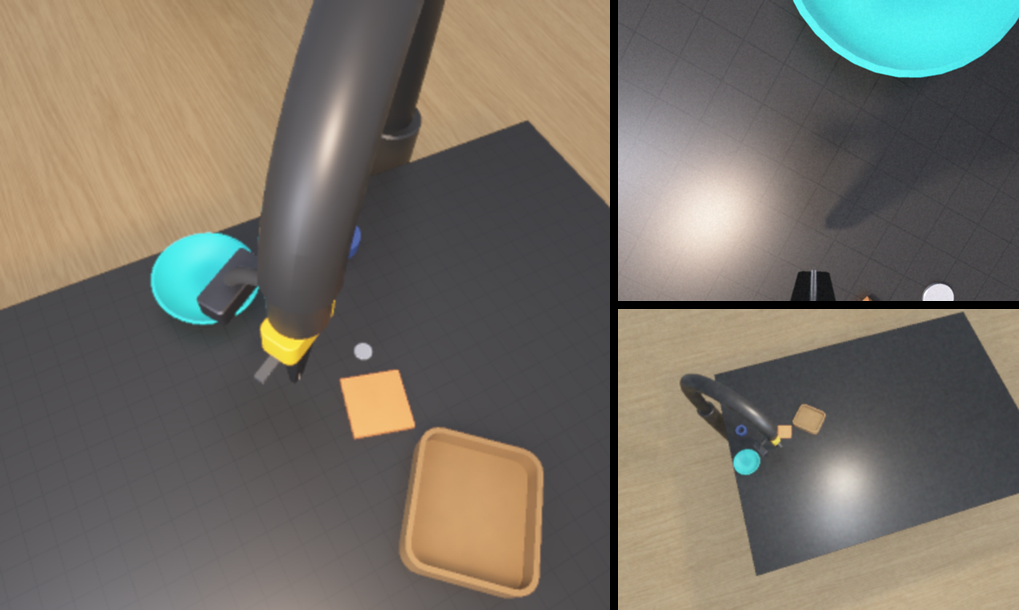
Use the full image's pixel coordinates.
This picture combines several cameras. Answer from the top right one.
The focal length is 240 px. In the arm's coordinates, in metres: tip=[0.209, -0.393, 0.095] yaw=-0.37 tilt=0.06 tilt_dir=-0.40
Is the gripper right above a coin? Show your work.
Coin: at (938, 293)
Going straight down, the gripper lands at: (811, 243)
Gap right in the image ≈ 0.081 m
Gap up in the image ≈ -0.033 m
Image right, in the arm's axes = (cos(yaw), sin(yaw)) = (cos(-0.37), sin(-0.37)) = (0.932, -0.362)
Image up, in the arm's axes = (-sin(yaw), cos(yaw)) = (0.362, 0.932)
Move = gap right · image right + gap up · image up = 0.081 · (0.932, -0.362) + (-0.033) · (0.362, 0.932) = (0.064, -0.060) m
Target = tip + move = (0.209, -0.393) + (0.064, -0.060) = (0.273, -0.453) m
Distance to move = √(0.064² + (-0.060)²) = 0.088 m
Lined up (within 0.02 m)? 0.088 ≥ 0.02, so no
